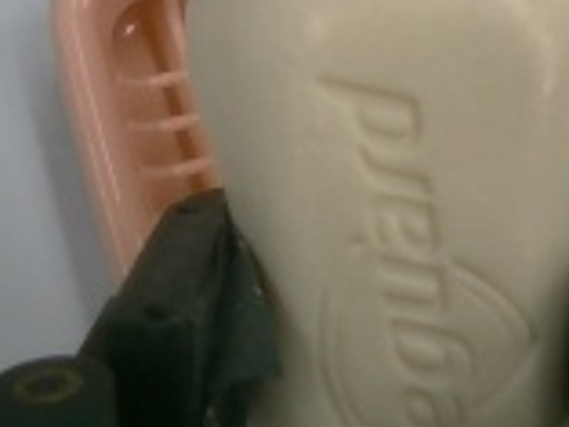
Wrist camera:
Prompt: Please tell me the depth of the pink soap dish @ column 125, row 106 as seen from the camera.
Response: 6.1 inches

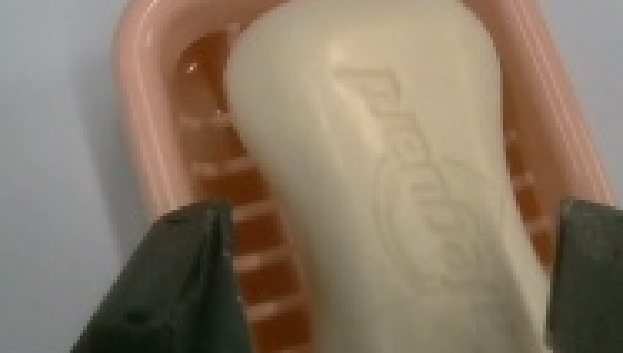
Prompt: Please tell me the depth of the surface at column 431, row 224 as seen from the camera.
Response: 4.1 inches

